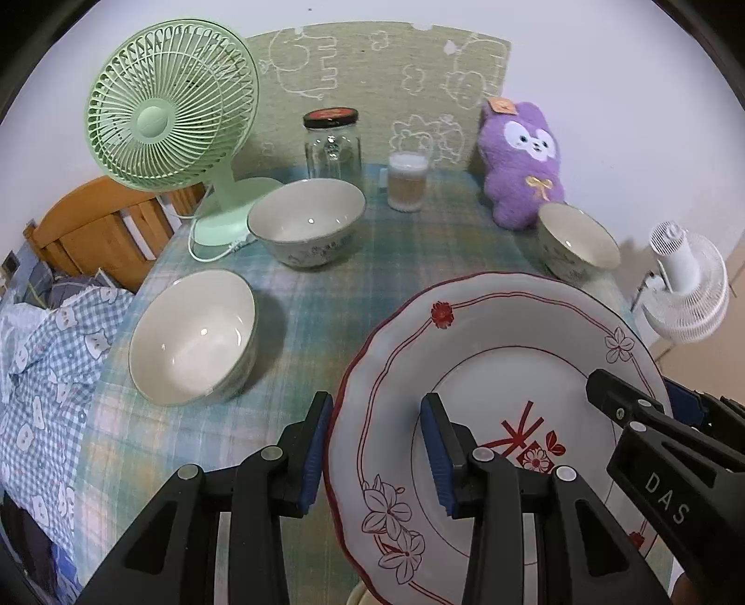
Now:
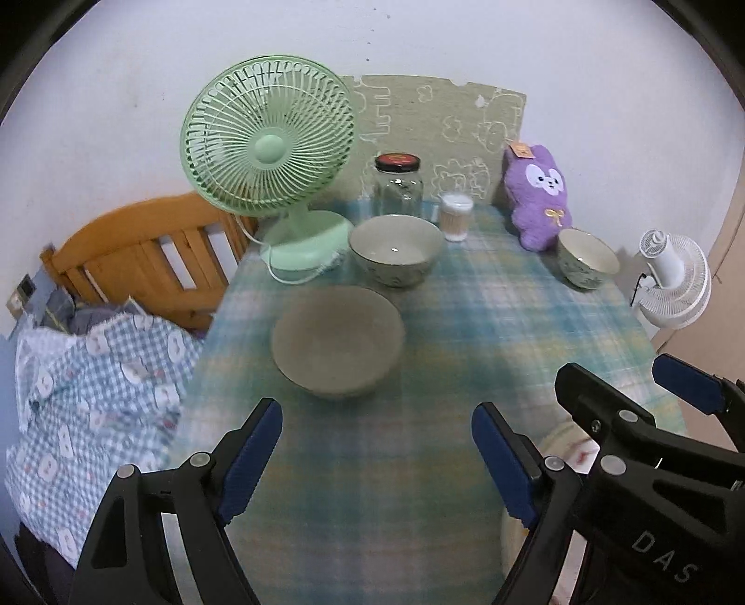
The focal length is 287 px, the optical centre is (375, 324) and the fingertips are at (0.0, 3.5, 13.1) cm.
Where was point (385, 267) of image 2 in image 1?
[274, 245]
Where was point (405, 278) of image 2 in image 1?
[303, 257]
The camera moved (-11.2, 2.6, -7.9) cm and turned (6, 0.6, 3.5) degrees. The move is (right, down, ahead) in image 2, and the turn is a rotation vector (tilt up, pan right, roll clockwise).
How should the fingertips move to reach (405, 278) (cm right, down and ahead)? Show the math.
Same point in image 1: (303, 257)
Lens distortion: small
Corrected for the turn = (303, 257) rotated by (-6, -0.6, -3.5) degrees = (298, 292)
Shift in x = 298 - 405 = -107 px
Pixels from centre = 298 - 375 = -77 px
Depth = (focal length * move right - pixels from centre * move ahead) / shift = (287 * (-11.2) - (-77) * (-7.9)) / (-107) = (-3214.4 - 608.3) / (-107) = -3822.7 / (-107) = 35.7 cm
Right of the camera ~ 3.8 cm
Down from the camera ~ -5.9 cm
From the fingertips = (right, down, depth) - fingertips = (3.8, -5.9, 35.7) - (0.0, 3.5, 13.1) = (3.8, -9.4, 22.6) cm
Between the fingers? no
